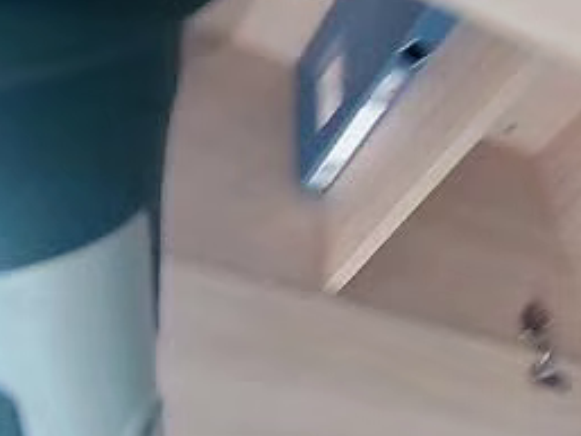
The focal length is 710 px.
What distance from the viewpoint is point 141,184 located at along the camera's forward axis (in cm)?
6.8

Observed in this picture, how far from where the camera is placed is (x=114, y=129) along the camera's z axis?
0.204 ft

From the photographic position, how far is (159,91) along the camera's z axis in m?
0.07

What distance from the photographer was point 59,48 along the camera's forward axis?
0.05 metres

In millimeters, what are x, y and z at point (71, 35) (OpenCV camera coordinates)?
(-17, -14, 54)

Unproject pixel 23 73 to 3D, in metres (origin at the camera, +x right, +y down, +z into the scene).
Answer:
(-0.021, -0.011, 0.054)

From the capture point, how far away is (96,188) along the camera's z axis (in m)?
0.06

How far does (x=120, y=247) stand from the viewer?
0.228 ft

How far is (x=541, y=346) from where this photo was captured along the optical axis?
82.6 centimetres

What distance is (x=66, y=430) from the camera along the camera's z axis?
7.8 centimetres

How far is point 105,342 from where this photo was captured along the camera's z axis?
7.4 cm
